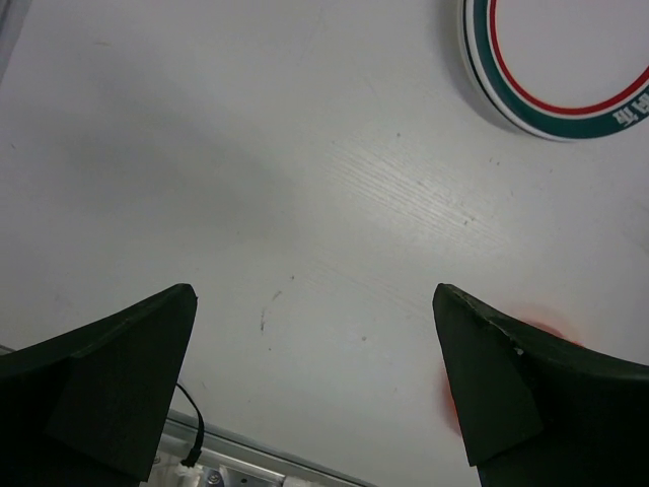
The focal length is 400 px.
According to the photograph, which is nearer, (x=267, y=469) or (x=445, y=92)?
(x=445, y=92)

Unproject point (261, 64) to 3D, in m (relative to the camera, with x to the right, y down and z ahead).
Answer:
(-0.051, -0.142, 0.304)

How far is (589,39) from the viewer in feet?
1.041

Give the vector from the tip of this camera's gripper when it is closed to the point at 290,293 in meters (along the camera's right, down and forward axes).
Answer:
(-0.027, 0.024, 0.205)

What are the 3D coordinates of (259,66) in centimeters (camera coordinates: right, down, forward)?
(-5.3, -14.1, 30.4)

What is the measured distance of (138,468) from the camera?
10.6 centimetres

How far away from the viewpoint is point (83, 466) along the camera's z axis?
3.29 inches

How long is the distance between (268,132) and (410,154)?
4.70 inches

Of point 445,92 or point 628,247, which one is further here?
point 628,247

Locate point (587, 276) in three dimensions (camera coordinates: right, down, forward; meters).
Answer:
(0.254, 0.027, 0.382)

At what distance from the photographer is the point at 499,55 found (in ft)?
1.005

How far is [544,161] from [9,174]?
442mm

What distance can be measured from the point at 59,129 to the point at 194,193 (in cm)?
10.9

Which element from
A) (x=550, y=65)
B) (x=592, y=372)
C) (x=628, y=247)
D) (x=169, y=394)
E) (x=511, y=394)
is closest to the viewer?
(x=592, y=372)

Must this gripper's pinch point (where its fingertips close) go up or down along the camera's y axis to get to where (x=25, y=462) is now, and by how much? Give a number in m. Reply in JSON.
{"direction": "down", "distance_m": 0.021}

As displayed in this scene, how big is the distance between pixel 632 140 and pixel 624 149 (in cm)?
1.0

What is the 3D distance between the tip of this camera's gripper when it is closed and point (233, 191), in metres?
0.201

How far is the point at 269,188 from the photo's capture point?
32.9cm

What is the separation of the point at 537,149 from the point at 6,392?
384mm

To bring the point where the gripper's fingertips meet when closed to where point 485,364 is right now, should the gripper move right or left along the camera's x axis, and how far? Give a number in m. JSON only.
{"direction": "right", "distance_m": 0.047}

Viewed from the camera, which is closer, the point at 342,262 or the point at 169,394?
the point at 169,394

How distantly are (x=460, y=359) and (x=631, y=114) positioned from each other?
322 mm

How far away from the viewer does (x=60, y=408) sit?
0.248 ft

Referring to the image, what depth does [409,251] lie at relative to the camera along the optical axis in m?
0.356

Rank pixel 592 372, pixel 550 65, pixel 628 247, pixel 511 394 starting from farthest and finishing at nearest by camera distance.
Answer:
pixel 628 247
pixel 550 65
pixel 511 394
pixel 592 372

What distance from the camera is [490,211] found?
35.5 centimetres

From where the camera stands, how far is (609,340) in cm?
40.3
